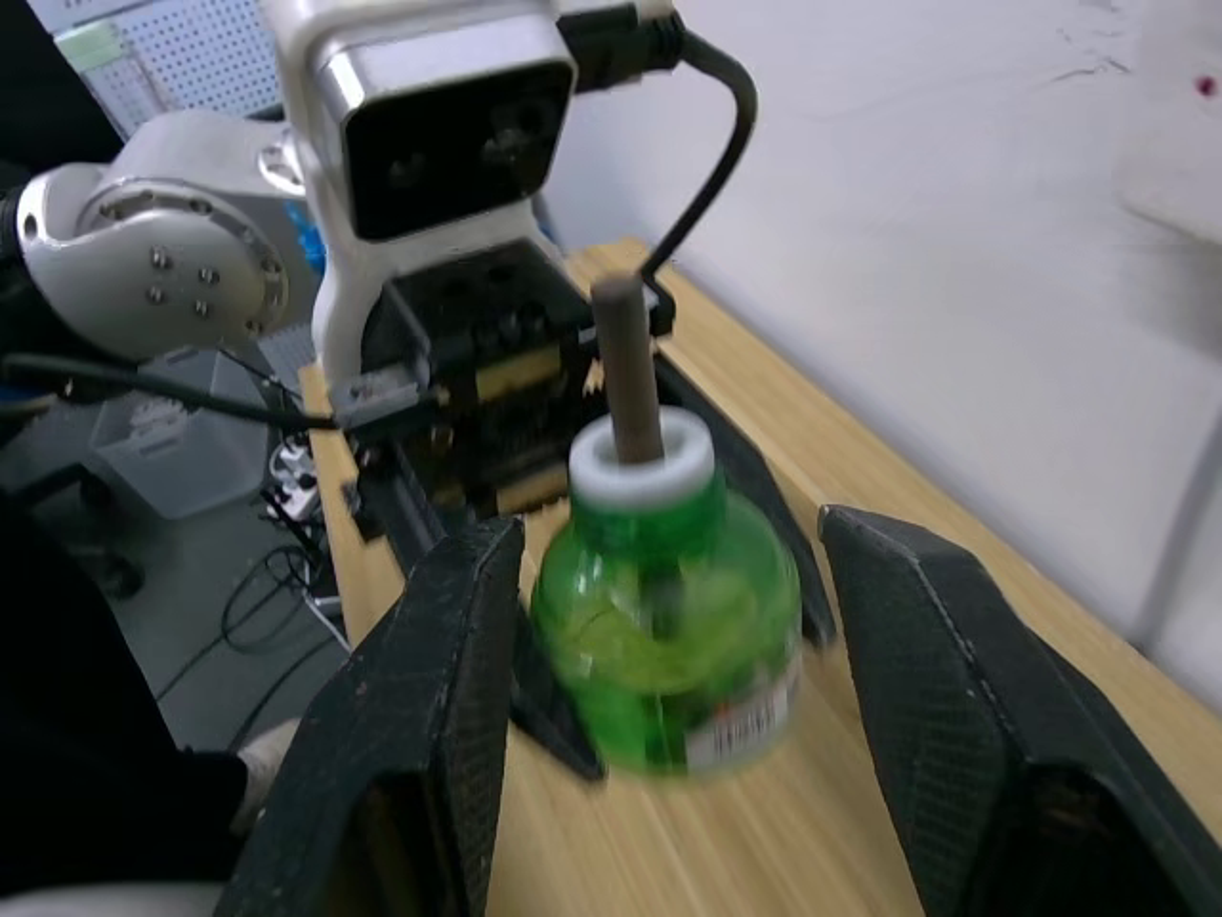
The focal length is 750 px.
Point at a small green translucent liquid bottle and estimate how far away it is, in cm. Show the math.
Position in the image: (669, 600)
Edge pixels: (577, 437), (751, 756)
Size in pixels = sqrt((751 - 577)^2 + (756 - 437)^2) = 363 px
Physical size ≈ 5.7 cm
Distance = focal length * physical size / size in pixels = 750 * 5.7 / 363 = 11.8 cm
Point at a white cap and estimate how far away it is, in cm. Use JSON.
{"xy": [600, 482], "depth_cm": 10.7}
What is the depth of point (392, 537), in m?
0.16
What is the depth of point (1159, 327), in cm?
22.4
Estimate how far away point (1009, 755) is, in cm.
5.8
